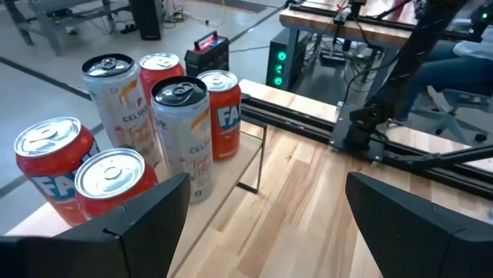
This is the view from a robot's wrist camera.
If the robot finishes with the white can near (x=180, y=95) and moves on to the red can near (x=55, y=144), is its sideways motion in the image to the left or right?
left

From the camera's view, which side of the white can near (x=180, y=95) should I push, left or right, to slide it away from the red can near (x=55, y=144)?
left

